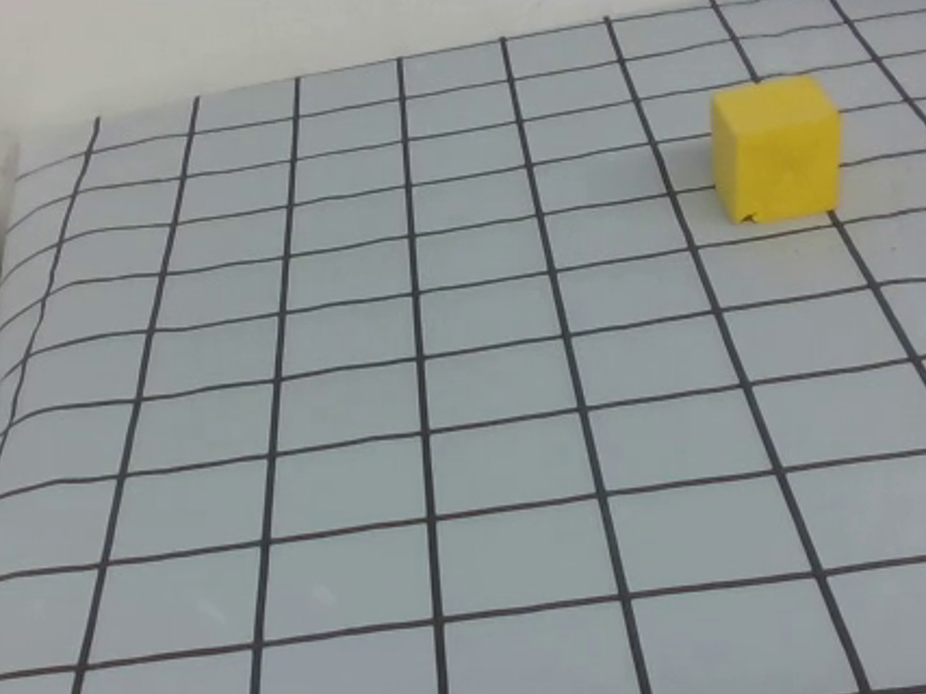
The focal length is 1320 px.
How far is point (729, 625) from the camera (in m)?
0.328
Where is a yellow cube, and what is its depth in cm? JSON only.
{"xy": [777, 129], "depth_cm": 44.2}
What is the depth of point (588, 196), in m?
0.500
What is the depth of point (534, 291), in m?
0.457
